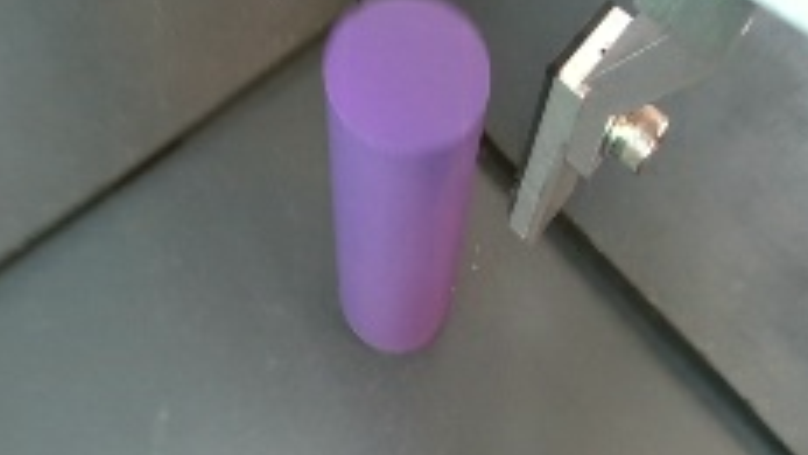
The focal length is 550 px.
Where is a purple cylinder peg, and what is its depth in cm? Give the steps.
Location: (407, 75)
Opposite edges: (334, 171), (473, 171)
Size in the image = 473 - 334 = 139 px
Real size ≈ 4.3 cm
Depth = focal length * real size / size in the image = 550 * 4.3 / 139 = 17.0 cm
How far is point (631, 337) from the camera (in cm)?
23.4
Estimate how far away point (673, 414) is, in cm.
21.8
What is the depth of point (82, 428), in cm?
21.5
